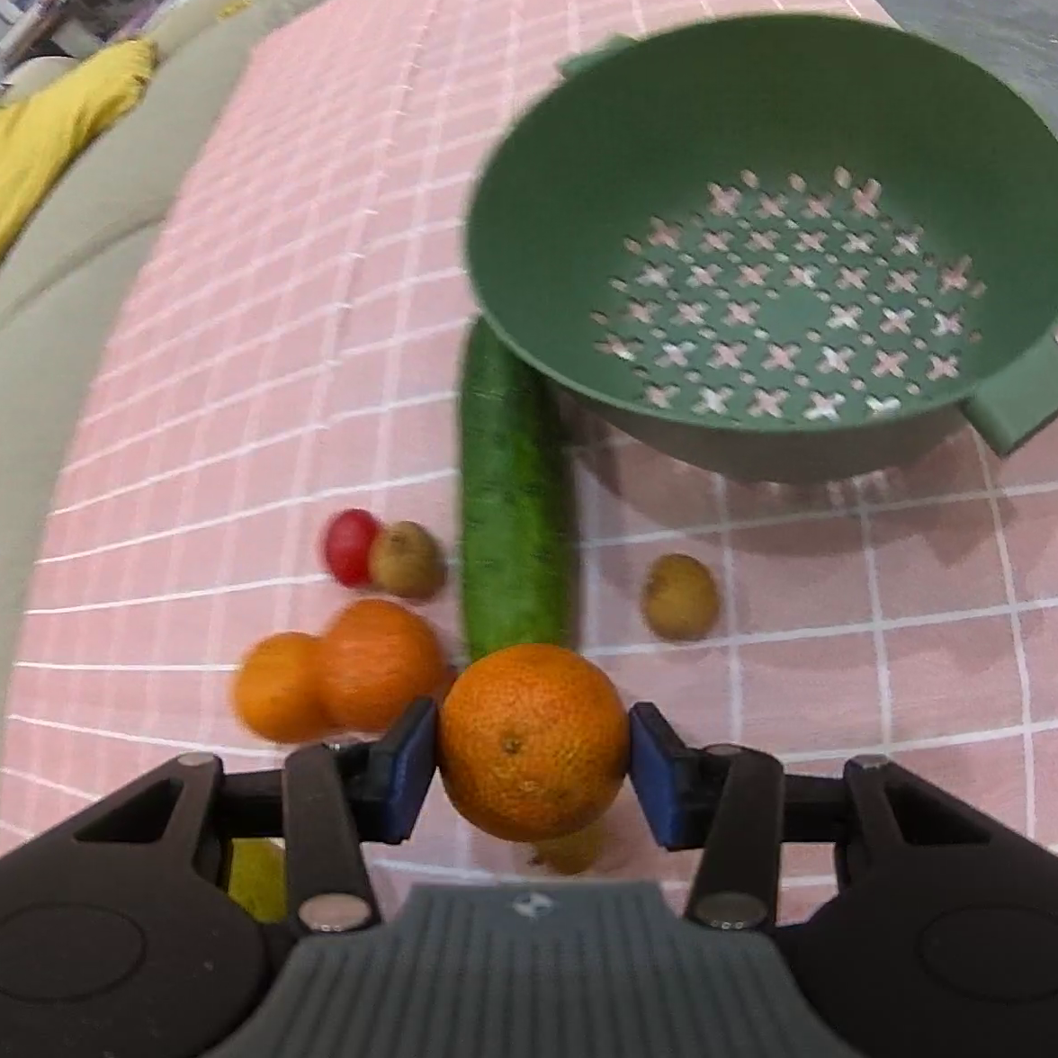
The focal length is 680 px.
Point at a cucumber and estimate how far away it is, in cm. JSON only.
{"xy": [516, 510], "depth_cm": 21.6}
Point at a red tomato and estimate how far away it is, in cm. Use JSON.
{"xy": [352, 531], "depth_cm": 25.6}
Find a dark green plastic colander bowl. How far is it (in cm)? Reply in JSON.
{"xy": [796, 246], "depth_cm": 24.5}
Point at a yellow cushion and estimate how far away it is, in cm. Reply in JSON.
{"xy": [67, 108], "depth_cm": 78.1}
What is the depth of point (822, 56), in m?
0.191
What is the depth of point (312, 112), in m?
0.471
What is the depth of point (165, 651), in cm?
31.2
